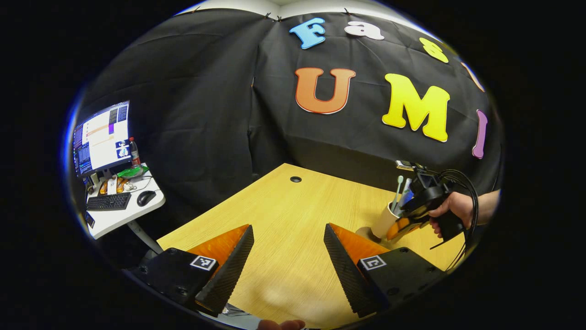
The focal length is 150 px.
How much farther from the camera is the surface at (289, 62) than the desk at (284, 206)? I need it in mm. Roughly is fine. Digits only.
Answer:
140
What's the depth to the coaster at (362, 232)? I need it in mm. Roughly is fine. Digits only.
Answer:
348
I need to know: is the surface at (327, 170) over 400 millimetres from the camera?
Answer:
yes
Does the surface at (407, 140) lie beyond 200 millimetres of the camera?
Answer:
yes
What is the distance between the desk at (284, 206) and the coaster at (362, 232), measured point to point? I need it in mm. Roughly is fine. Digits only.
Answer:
264
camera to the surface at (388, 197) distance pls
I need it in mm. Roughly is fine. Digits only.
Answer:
519
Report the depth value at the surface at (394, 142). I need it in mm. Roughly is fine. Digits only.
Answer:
512
